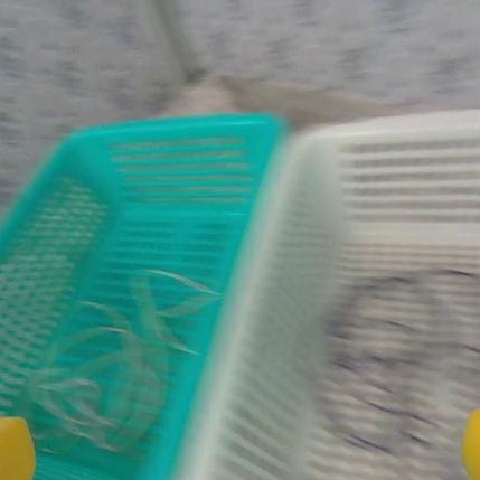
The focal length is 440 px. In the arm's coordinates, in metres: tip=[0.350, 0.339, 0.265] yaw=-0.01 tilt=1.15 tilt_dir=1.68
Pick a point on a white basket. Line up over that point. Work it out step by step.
White basket: at (463, 310)
Going straight down, the gripper lands: below the picture
Gap right in the picture ~ 0.114 m
Gap up in the picture ~ 0.158 m
Picture right, in the arm's axes = (cos(yaw), sin(yaw)) = (cos(-0.01), sin(-0.01)) = (1.000, -0.010)
Picture up, in the arm's axes = (-sin(yaw), cos(yaw)) = (0.010, 1.000)
Move = gap right * picture right + gap up * picture up = 0.114 * (1.000, -0.010) + 0.158 * (0.010, 1.000) = (0.116, 0.157) m
New position = tip + move = (0.350, 0.339) + (0.116, 0.157) = (0.466, 0.496) m
Length of the move = sqrt(0.116**2 + 0.157**2) = 0.195 m
Lined up already (within 0.02 m)? 0.195 >= 0.02, so no
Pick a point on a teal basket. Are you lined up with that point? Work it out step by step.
Teal basket: at (74, 329)
Going straight down, the gripper lands: below the picture
Gap right in the picture ~ -0.244 m
Gap up in the picture ~ 0.207 m
Picture right, in the arm's axes = (cos(yaw), sin(yaw)) = (cos(-0.01), sin(-0.01)) = (1.000, -0.010)
Picture up, in the arm's axes = (-sin(yaw), cos(yaw)) = (0.010, 1.000)
Move = gap right * picture right + gap up * picture up = -0.244 * (1.000, -0.010) + 0.207 * (0.010, 1.000) = (-0.242, 0.209) m
New position = tip + move = (0.350, 0.339) + (-0.242, 0.209) = (0.108, 0.548) m
Length of the move = sqrt((-0.242)**2 + 0.209**2) = 0.320 m
Lined up (within 0.02 m)? 0.320 >= 0.02, so no
